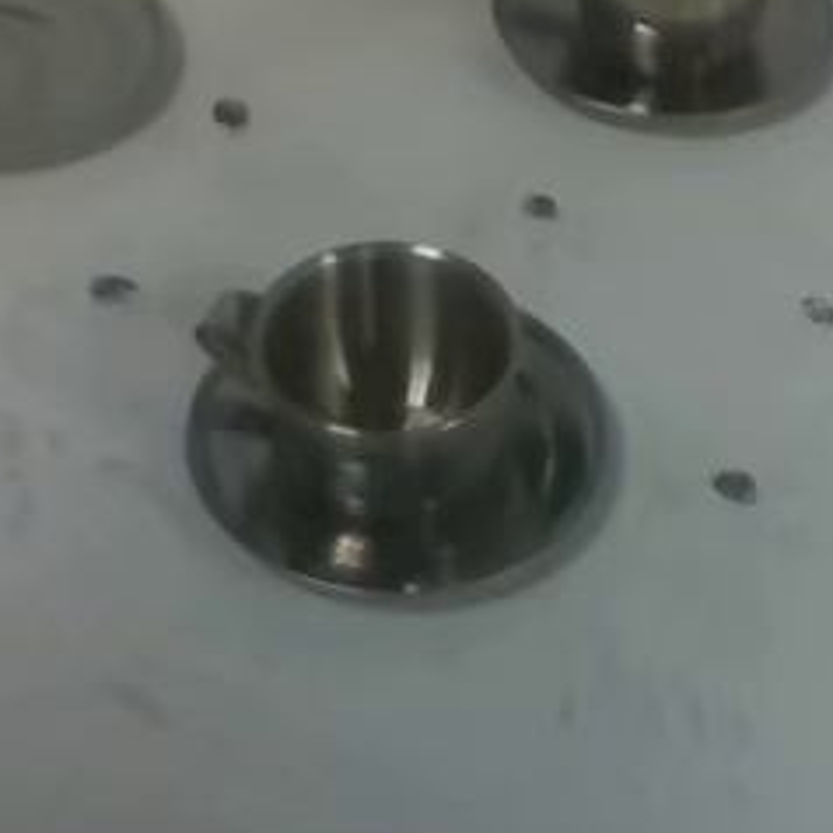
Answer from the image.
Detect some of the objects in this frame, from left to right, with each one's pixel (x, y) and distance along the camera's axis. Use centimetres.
- metal cup: [386, 372]; 46.8 cm
- metal saucer: [551, 491]; 47.0 cm

